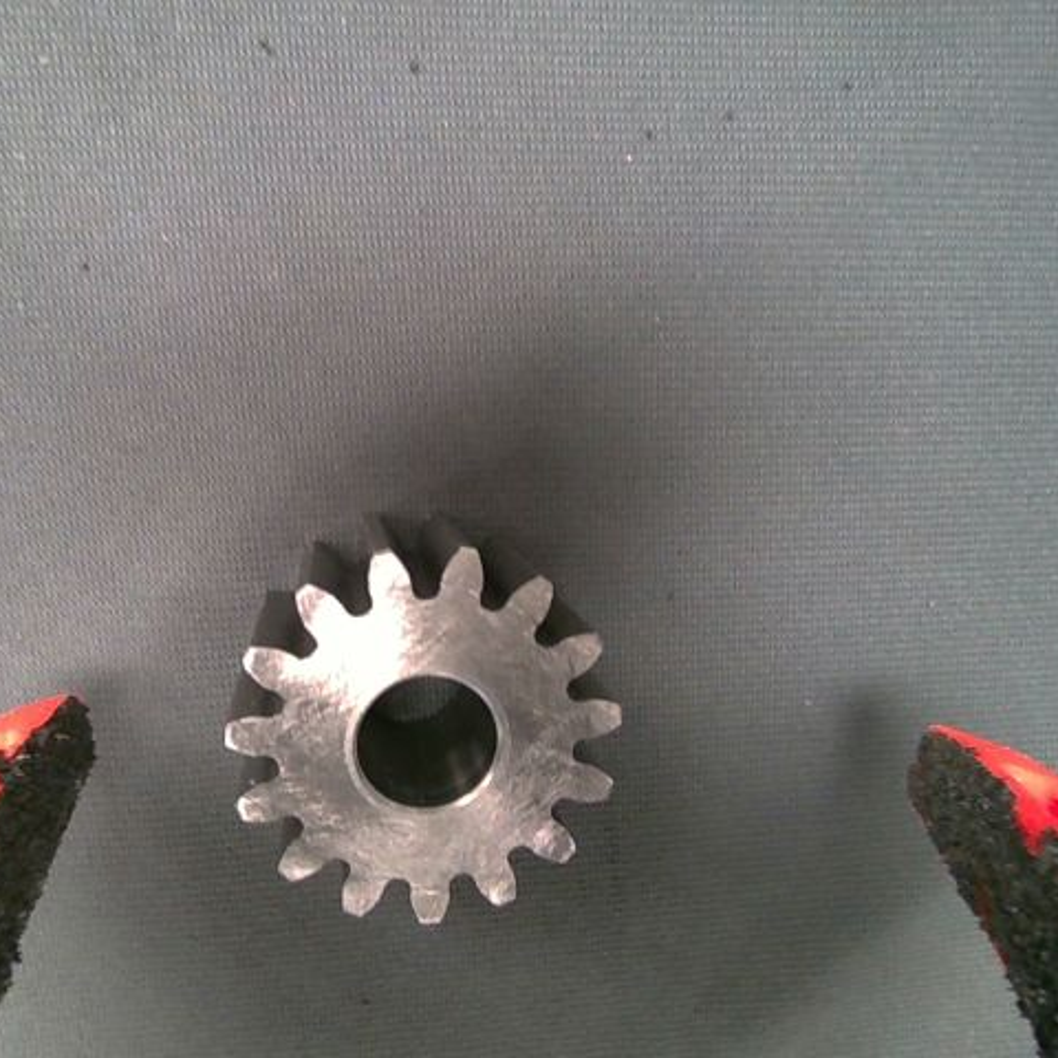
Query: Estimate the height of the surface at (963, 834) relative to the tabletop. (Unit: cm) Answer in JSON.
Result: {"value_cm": 3.4}
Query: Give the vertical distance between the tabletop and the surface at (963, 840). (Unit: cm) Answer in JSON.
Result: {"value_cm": 3.4}
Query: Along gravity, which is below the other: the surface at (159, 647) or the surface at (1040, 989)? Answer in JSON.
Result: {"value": "surface at (159, 647)"}
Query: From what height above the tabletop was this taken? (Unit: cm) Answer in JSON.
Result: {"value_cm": 10.7}
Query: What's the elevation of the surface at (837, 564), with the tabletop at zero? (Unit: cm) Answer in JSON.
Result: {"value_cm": 0.0}
